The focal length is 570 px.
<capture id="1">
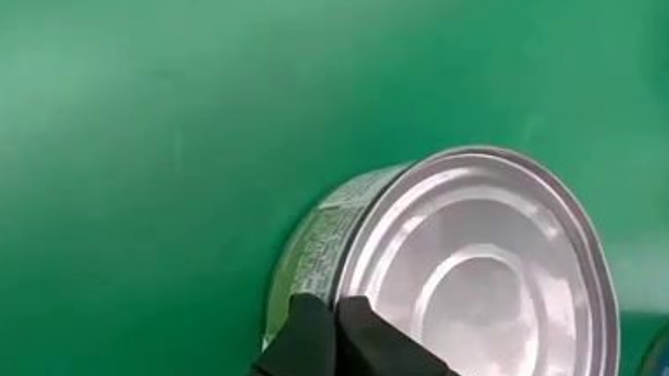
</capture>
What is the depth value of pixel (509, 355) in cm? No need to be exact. 15 cm
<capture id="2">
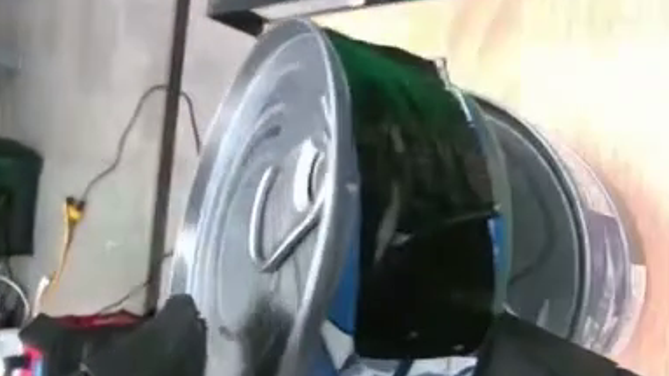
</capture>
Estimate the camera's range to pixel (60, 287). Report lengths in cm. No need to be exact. 217 cm
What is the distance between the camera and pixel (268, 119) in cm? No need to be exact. 12 cm
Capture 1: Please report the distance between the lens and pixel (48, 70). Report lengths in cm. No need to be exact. 11 cm
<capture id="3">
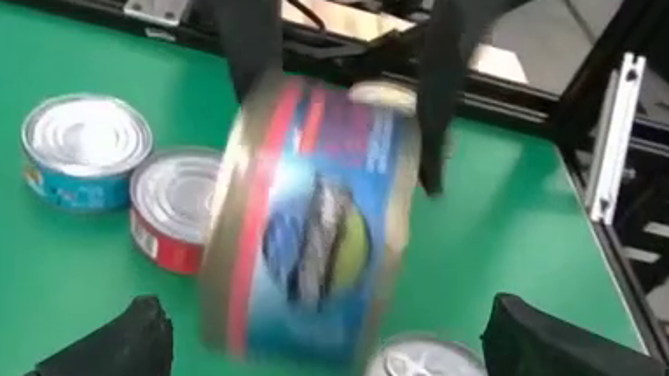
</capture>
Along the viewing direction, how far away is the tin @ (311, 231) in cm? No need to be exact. 14 cm
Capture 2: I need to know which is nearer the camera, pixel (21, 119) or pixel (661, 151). pixel (661, 151)
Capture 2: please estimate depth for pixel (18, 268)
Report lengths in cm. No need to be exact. 238 cm
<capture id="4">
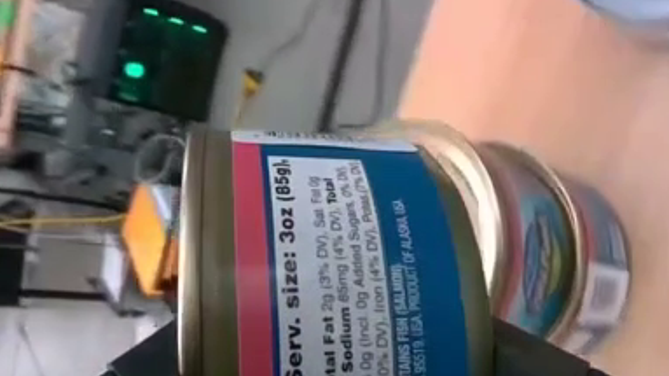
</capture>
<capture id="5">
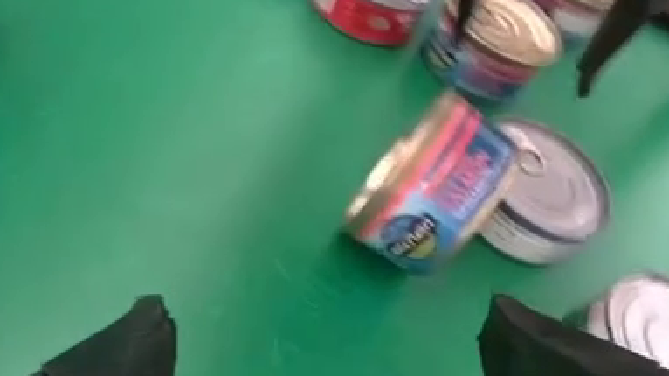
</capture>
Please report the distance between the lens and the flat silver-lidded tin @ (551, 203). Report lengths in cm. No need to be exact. 33 cm
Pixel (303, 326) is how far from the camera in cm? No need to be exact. 26 cm
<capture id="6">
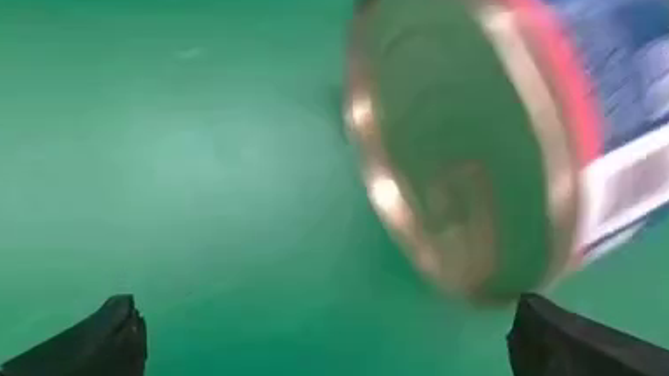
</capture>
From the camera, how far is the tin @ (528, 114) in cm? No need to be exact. 11 cm
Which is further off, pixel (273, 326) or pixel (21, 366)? pixel (273, 326)
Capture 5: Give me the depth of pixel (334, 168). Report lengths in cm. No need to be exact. 33 cm
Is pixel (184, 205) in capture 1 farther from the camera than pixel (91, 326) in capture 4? nope
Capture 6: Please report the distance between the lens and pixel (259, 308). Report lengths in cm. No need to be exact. 18 cm
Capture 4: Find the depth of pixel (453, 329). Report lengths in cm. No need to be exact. 8 cm
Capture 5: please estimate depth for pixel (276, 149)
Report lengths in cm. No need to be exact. 32 cm
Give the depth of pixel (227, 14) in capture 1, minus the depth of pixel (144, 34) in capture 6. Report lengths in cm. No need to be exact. -6 cm
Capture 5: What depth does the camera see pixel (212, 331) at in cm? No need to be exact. 24 cm
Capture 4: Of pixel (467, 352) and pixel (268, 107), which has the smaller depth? pixel (467, 352)
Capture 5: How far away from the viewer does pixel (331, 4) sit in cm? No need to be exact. 40 cm
